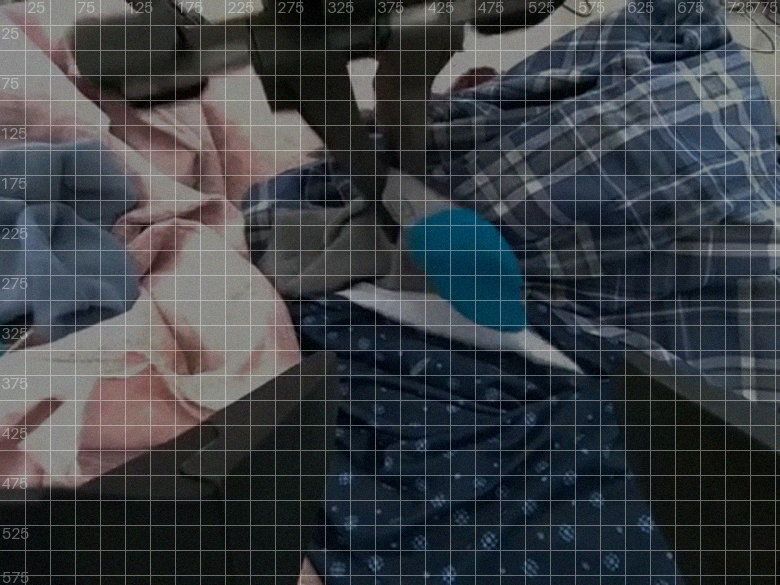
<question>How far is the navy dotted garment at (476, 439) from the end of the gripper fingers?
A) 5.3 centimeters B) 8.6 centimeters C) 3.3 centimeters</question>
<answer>B</answer>
